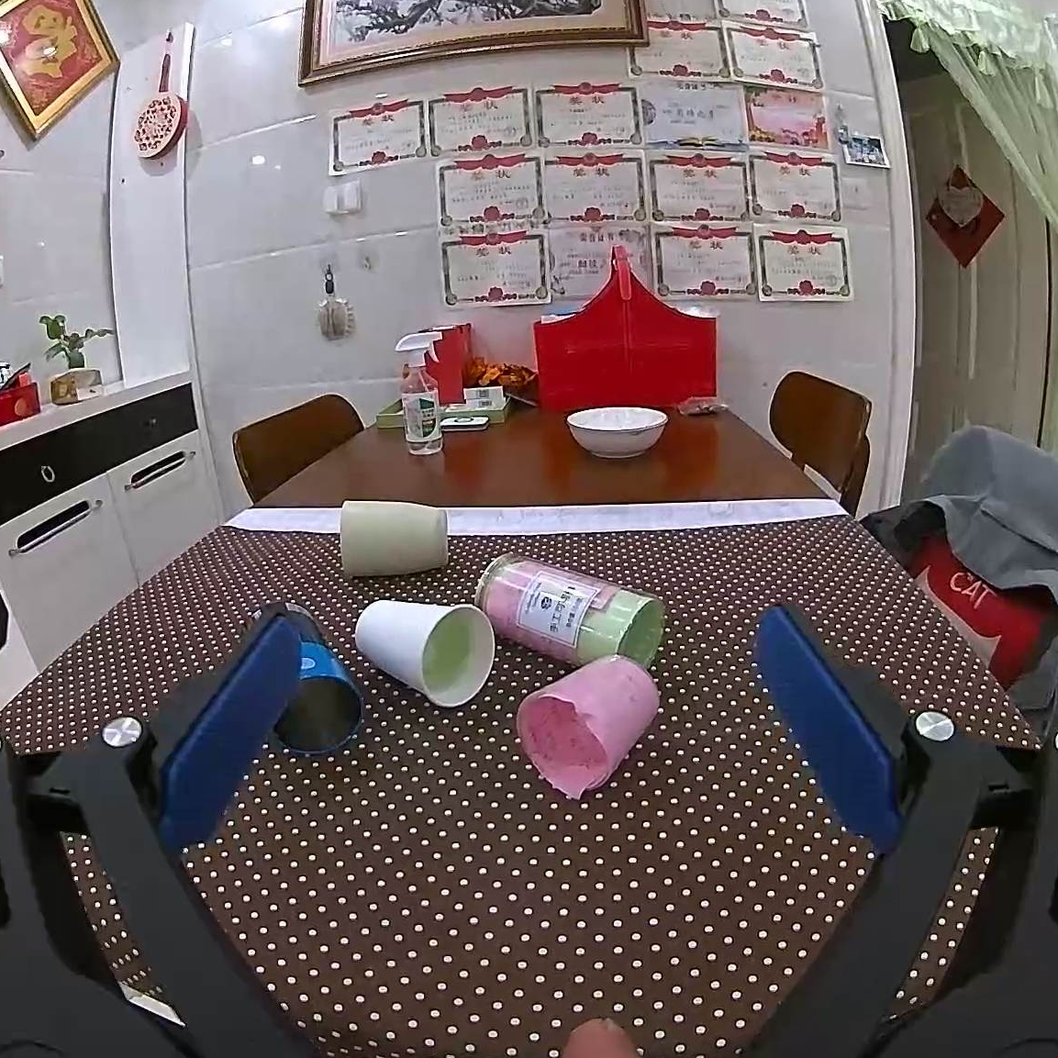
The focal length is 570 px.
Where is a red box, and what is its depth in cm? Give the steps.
Pixel: (625, 350)
Opposite edges: (534, 332), (716, 323)
Size in pixels = √((716 - 534)² + (332 - 323)²) = 182 px
True size ≈ 41.6 cm
Distance from the camera = focal length × true size / size in pixels = 570 × 41.6 / 182 = 130.3 cm
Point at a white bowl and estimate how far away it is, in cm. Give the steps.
Pixel: (615, 433)
Opposite edges: (571, 432), (662, 432)
Size in pixels = 662 - 571 = 91 px
True size ≈ 14.9 cm
Distance from the camera = focal length × true size / size in pixels = 570 × 14.9 / 91 = 93.3 cm
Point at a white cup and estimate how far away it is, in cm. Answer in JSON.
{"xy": [451, 636], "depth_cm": 39.6}
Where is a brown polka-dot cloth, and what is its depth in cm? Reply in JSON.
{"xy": [436, 913], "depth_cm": 20.8}
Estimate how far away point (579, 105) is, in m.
1.274
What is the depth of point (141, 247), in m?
1.440
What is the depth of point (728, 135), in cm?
125.8
